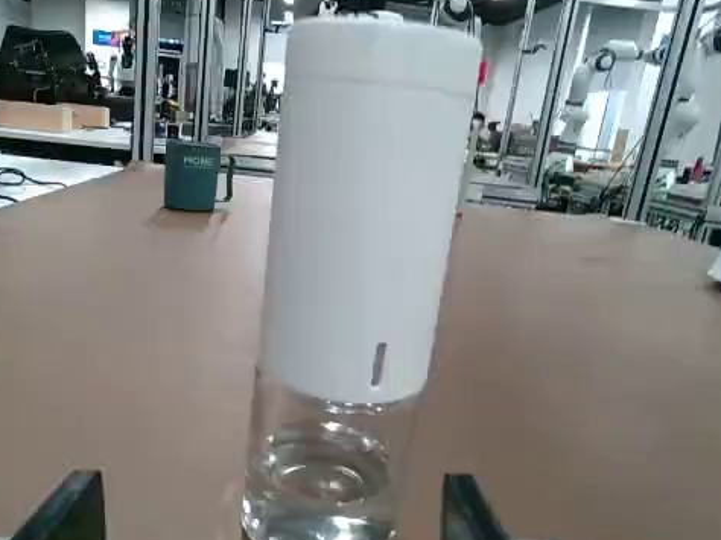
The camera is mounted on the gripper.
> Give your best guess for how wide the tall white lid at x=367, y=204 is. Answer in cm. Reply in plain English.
To fit around the tall white lid at x=367, y=204, the fingers should spread 5.7 centimetres.
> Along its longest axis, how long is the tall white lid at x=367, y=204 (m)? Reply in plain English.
Measured end to end, the tall white lid at x=367, y=204 is approximately 0.113 metres.
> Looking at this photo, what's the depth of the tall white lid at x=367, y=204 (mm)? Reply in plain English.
The distance from the camera to the tall white lid at x=367, y=204 is 173 millimetres.
